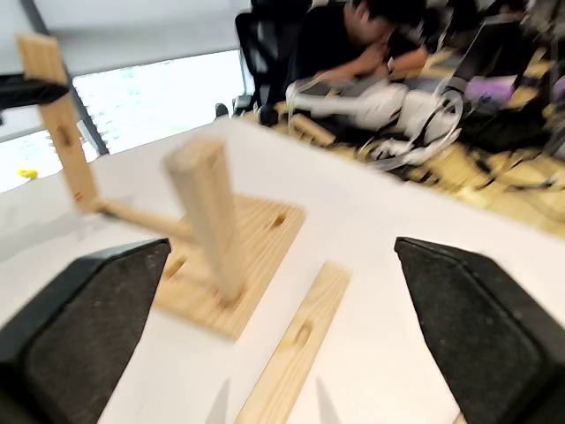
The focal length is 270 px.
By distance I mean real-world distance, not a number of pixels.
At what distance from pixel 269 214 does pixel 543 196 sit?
48.1 cm

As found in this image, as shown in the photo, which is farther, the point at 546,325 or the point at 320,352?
the point at 320,352

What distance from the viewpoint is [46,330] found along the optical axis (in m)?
0.050

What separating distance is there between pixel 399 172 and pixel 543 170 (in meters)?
0.298

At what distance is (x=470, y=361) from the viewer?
6.2 cm

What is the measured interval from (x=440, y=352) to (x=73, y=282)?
94 mm

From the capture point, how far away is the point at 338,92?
2.449ft

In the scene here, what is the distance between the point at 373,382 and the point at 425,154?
456 millimetres

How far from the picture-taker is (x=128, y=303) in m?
0.075

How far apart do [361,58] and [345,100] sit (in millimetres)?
562

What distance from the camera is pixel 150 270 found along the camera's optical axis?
0.087 metres

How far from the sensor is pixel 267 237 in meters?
0.374

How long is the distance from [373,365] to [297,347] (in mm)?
80

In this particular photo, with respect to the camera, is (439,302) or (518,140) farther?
(518,140)

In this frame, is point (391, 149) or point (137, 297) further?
point (391, 149)

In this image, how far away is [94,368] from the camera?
0.062 metres

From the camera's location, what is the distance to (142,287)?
8.2cm

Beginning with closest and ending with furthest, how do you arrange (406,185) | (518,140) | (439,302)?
(439,302) < (406,185) < (518,140)

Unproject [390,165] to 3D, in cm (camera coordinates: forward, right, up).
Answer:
(52.0, 21.1, 12.3)

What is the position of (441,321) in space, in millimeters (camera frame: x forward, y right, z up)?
(73, 43, -25)

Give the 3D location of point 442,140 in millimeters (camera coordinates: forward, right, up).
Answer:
(534, 320, 177)

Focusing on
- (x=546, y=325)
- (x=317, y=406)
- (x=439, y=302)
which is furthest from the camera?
(x=317, y=406)

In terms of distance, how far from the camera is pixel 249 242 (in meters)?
0.368
